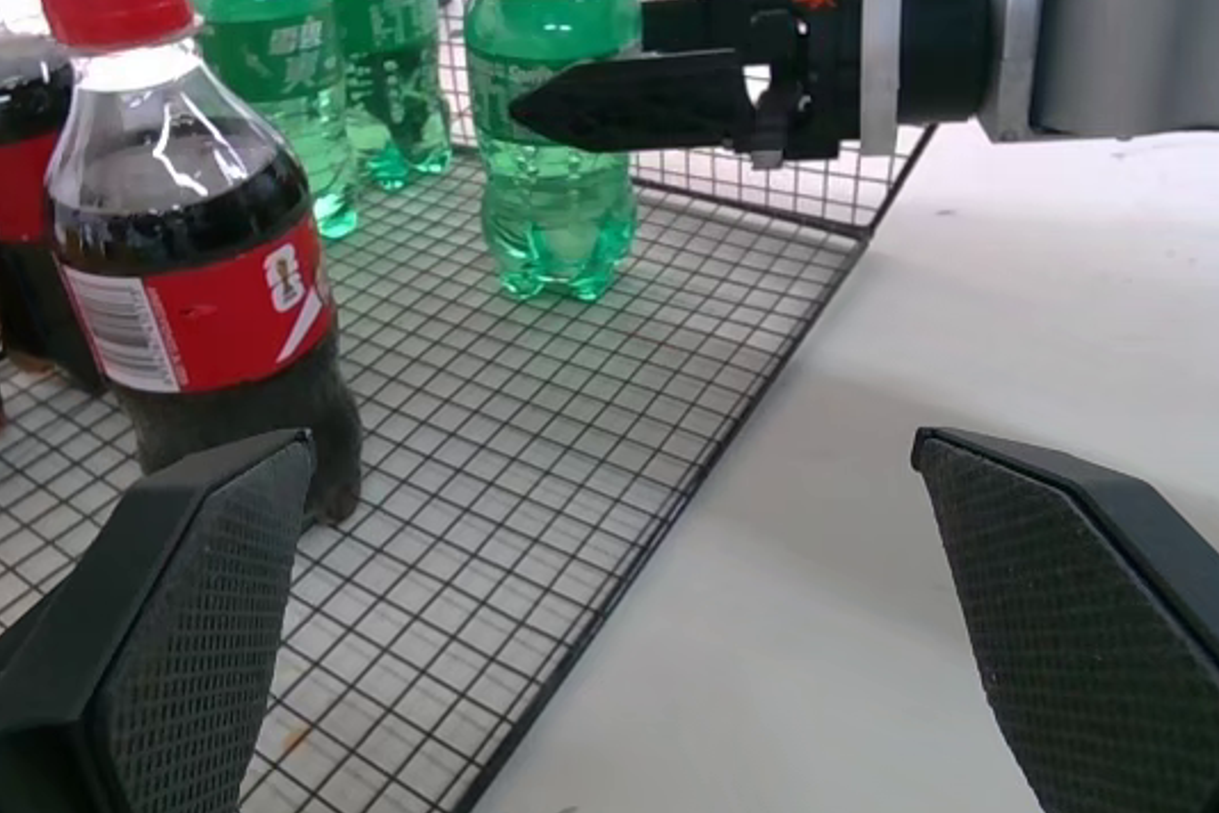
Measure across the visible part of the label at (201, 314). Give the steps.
True size ≈ 5.7 cm
Edges: (90, 337), (327, 289)
Size in pixels = √((327 - 90)² + (337 - 289)²) = 242 px
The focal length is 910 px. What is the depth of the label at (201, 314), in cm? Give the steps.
Depth = focal length × true size / size in pixels = 910 × 5.7 / 242 = 21.4 cm
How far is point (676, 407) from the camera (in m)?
0.303
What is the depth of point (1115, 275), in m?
0.356
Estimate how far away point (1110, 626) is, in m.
0.070
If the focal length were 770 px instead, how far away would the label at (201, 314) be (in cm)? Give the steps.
Depth = focal length × true size / size in pixels = 770 × 5.7 / 242 = 18.1 cm
